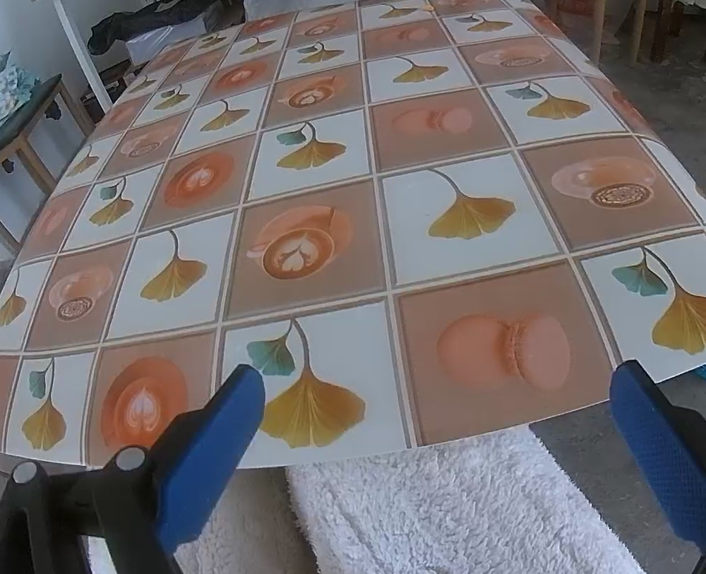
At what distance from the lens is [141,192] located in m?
0.355

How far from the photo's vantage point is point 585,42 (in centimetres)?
123.5

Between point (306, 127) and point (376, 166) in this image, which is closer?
point (376, 166)

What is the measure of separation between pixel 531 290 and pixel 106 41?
152.7cm

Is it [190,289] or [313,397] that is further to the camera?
[190,289]

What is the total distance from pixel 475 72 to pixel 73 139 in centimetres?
194.0

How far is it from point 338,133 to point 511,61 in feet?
0.608

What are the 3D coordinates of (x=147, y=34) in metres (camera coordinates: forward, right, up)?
(1.103, -0.699, 0.763)

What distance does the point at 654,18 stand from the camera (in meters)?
1.082

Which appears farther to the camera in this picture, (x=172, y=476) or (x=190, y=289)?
(x=190, y=289)

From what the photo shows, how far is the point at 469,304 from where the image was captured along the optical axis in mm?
208

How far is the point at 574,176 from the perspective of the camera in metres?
0.242

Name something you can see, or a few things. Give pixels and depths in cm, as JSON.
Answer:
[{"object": "patterned bench", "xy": [366, 195], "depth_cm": 27.6}]

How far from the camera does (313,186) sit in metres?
0.295

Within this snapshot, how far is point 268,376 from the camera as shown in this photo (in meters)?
0.212

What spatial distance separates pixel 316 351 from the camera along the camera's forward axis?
0.214 meters

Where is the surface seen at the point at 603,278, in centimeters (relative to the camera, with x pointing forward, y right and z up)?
(19.4, 12.7, 0.3)

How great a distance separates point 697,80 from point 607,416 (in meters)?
1.262
